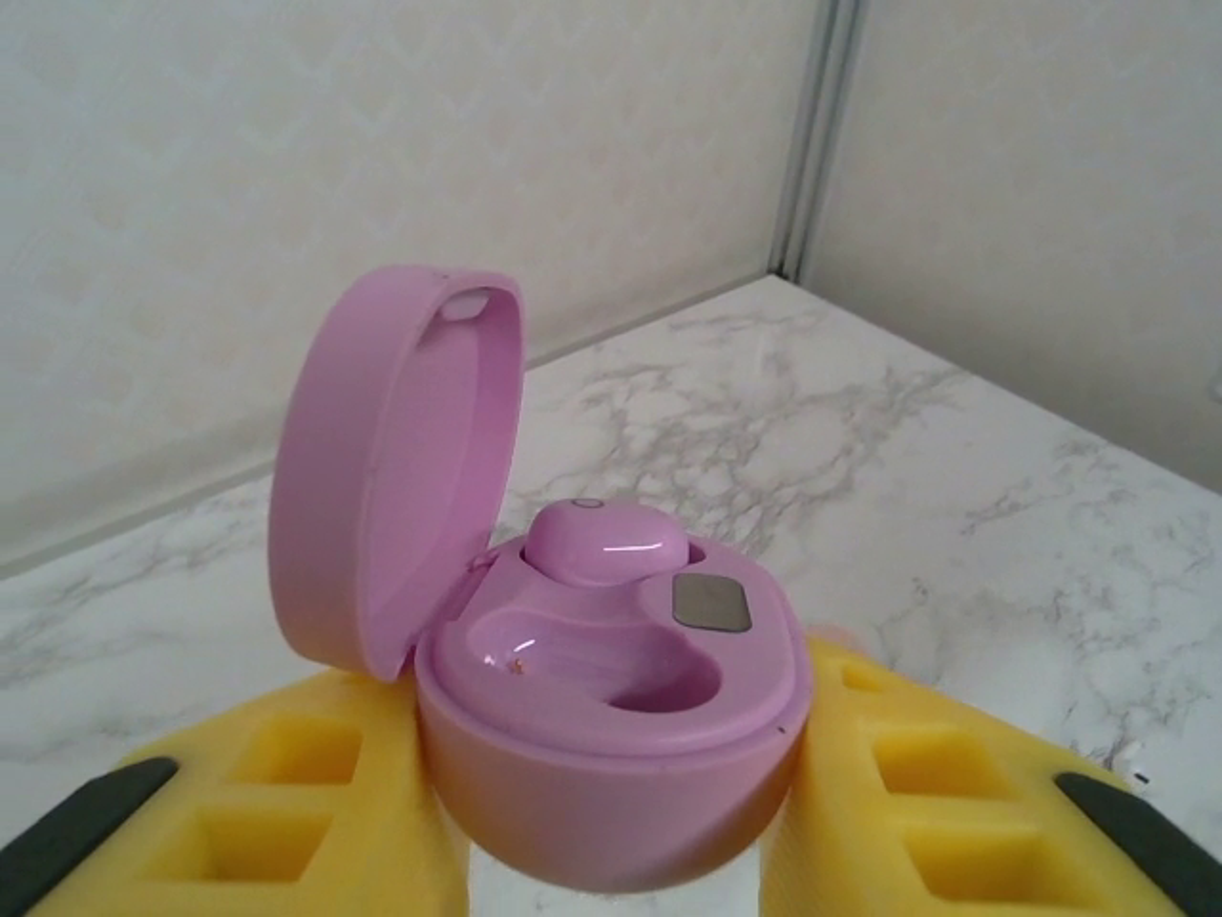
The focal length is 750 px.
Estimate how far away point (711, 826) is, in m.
0.065
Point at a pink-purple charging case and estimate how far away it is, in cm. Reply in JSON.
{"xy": [613, 740], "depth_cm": 6.0}
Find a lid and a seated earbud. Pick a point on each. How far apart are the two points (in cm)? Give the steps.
Lid: pixel (422, 319), depth ≈ 6.3 cm
Seated earbud: pixel (583, 543), depth ≈ 9.1 cm
Offset in the image plane ≈ 2.5 cm
Depth offset = 9.1 - 6.3 = 2.8 cm
Straight-line distance = √(offset in the image plane² + depth offset²) = √(2.5² + 2.8²) = 3.8 cm
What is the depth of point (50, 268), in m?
0.402
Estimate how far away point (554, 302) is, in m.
0.677
